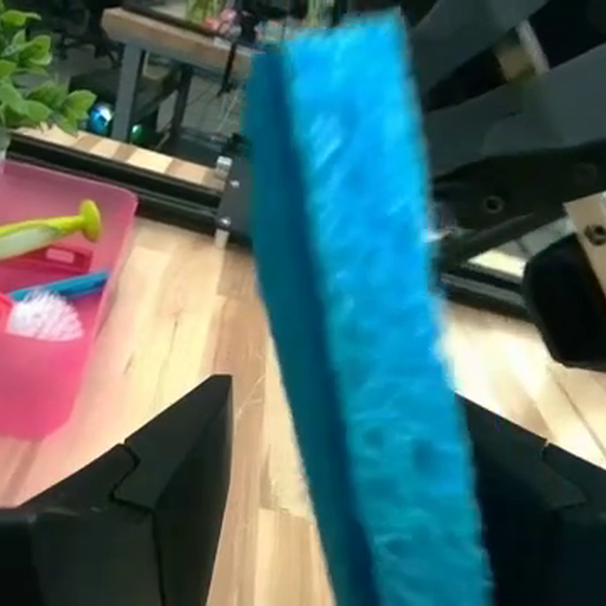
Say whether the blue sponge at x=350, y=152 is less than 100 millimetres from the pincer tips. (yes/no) yes
